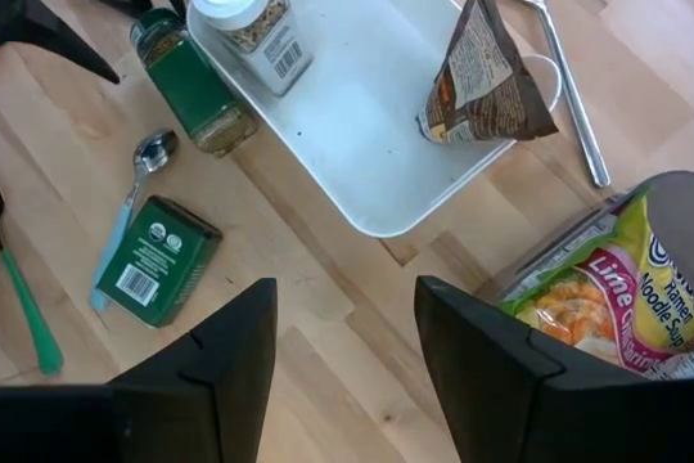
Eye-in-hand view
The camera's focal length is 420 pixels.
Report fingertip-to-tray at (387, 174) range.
8.2 in.
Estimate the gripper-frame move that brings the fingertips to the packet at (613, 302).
Right: 5.4 in, down: 2.0 in and forward: 3.3 in.
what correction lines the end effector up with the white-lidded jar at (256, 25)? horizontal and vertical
Left: 1.7 in and up: 3.2 in.
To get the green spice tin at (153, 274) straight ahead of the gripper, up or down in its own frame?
Down.
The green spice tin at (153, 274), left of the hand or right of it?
Left.
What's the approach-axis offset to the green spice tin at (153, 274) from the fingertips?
6.9 in.
